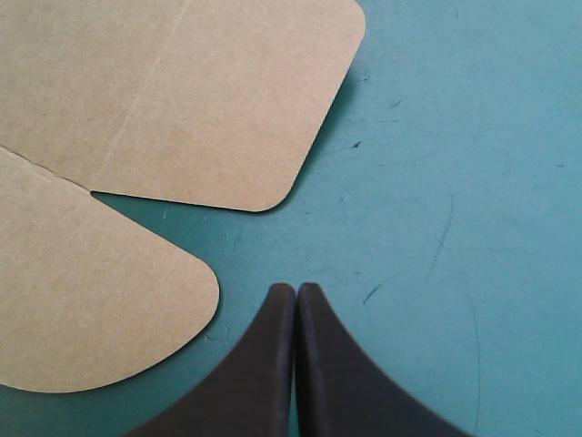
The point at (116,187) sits 239 millimetres from the camera.
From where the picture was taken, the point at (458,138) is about 239 millimetres away.
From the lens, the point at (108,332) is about 215 millimetres away.
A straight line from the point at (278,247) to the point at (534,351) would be 124 millimetres long.
